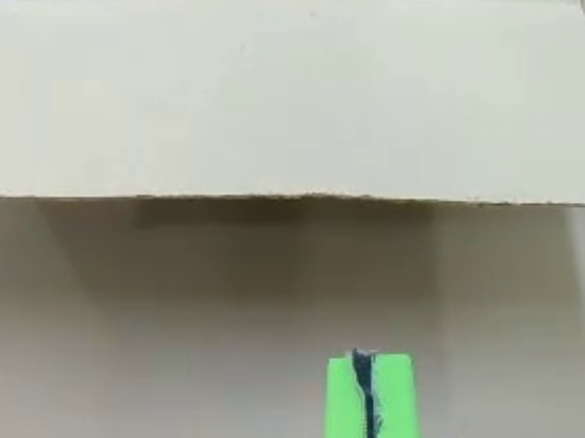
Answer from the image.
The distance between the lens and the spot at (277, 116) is 12.8 inches.
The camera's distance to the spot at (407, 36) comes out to 13.8 inches.
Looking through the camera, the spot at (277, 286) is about 15.5 inches away.
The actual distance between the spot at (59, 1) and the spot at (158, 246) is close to 5.5 inches.
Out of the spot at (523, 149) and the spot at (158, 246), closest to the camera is the spot at (523, 149).
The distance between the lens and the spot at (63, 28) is 14.1 inches.
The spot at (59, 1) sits 14.6 inches from the camera.
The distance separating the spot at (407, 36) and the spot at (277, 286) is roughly 5.6 inches.
